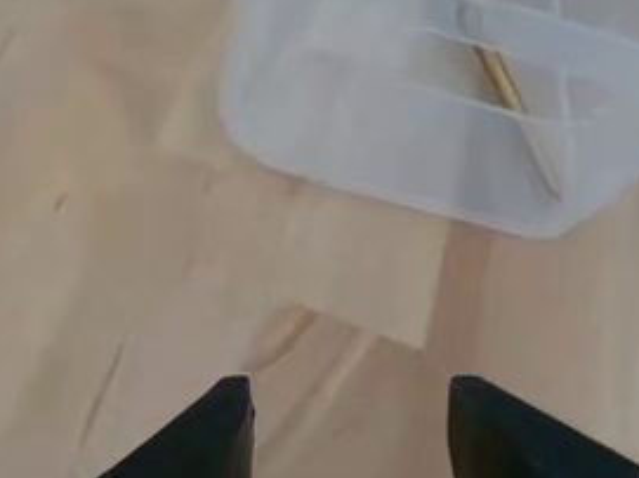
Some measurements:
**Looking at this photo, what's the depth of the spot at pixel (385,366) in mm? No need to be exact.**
210 mm

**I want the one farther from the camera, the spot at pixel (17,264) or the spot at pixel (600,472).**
the spot at pixel (17,264)

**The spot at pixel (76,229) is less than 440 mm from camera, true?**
yes

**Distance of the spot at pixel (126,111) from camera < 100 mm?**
no

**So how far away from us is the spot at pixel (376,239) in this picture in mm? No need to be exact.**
232 mm

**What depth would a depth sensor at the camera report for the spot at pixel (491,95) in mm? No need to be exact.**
280 mm

